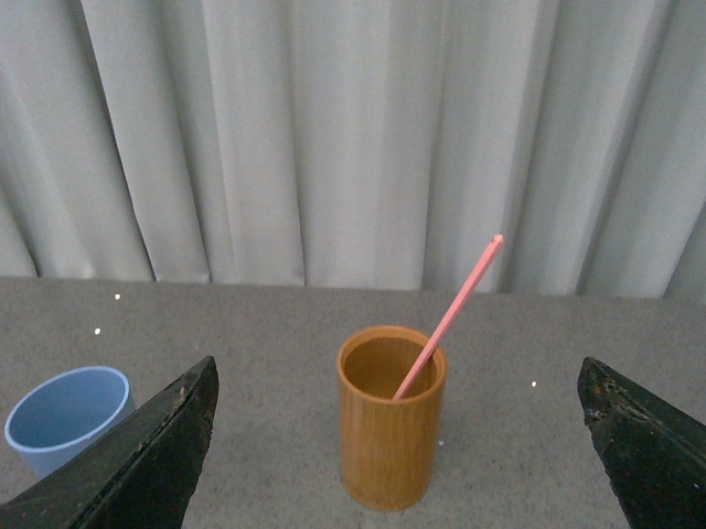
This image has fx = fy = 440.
how much do i slide the jaws over and up or down so they're lined up on the blue cup at (67,412)
Report lengths in inches. Roughly is fine.
Answer:
left by 9, down by 8
Along the gripper's forward direction, how far do the fingertips have left to the blue cup at (67,412) (inches)? Roughly is fine. Number only.
Answer:
7
